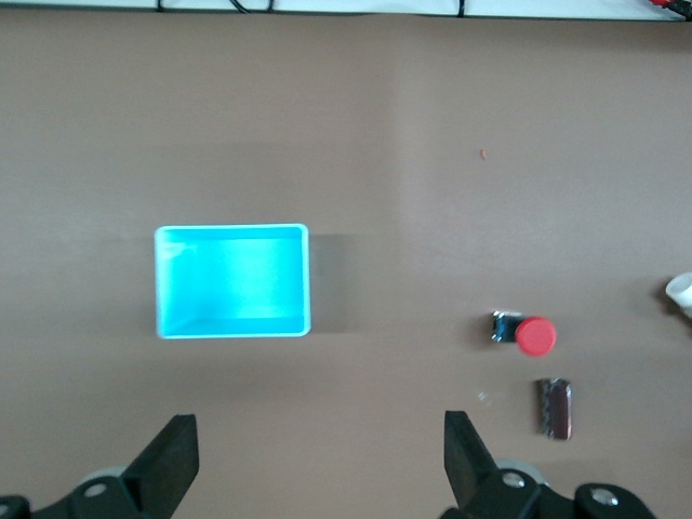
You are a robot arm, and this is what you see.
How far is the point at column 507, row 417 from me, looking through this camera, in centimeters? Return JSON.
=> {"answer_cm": 47.8}
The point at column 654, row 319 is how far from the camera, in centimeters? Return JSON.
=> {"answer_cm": 47.9}
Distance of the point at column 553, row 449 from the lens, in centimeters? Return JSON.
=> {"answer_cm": 47.9}
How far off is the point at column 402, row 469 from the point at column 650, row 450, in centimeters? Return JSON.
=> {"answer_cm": 28.8}
